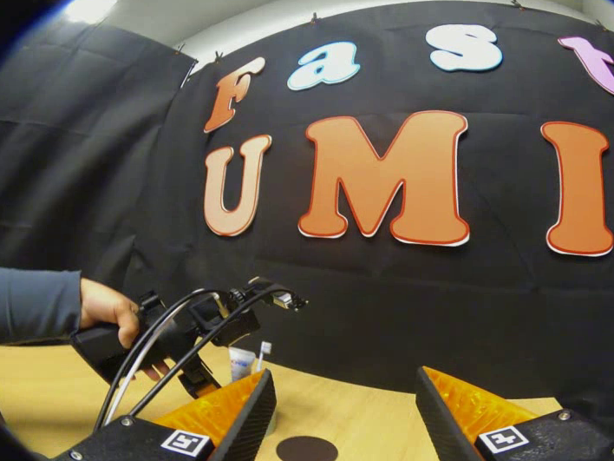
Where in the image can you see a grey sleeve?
(9, 306)

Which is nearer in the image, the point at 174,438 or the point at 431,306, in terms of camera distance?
the point at 174,438

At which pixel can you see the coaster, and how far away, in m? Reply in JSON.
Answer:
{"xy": [306, 451], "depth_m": 0.289}

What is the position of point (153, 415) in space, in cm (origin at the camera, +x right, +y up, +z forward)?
(-31.0, -37.7, 35.1)

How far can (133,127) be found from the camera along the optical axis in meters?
0.874

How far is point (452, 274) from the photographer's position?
0.441 meters

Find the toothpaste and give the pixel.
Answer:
(240, 361)

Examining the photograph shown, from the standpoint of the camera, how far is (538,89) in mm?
343

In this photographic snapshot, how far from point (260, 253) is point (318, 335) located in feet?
0.877

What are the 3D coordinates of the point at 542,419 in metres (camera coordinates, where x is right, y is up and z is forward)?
(0.078, -0.072, 0.045)

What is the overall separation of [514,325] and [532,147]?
0.374m

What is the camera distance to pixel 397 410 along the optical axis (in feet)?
1.346

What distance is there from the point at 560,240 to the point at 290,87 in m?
0.770

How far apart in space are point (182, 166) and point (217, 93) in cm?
34.3

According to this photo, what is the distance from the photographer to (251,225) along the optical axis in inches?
28.16

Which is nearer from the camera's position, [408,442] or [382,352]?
[408,442]

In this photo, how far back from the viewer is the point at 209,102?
92.5 centimetres

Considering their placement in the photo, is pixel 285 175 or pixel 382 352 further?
pixel 285 175

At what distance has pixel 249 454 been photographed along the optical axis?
0.076m

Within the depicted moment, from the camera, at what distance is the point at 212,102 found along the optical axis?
921mm
